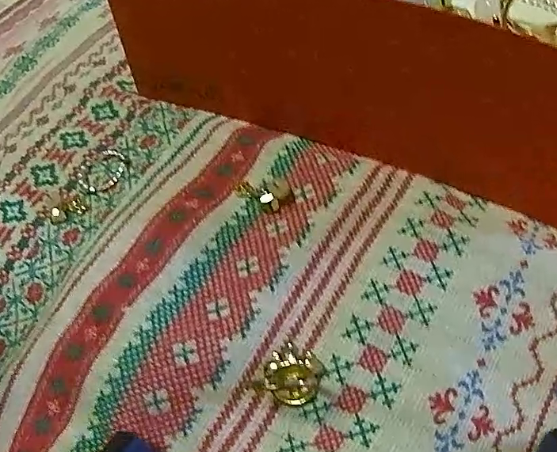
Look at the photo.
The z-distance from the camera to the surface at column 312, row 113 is 153 millimetres.
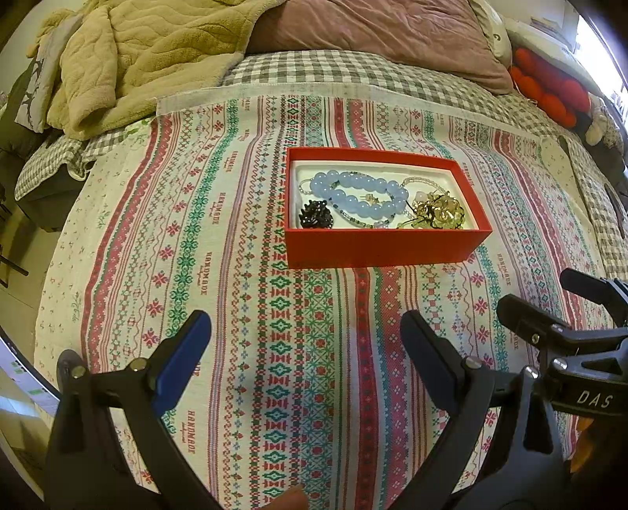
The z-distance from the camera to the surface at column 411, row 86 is 321 millimetres.
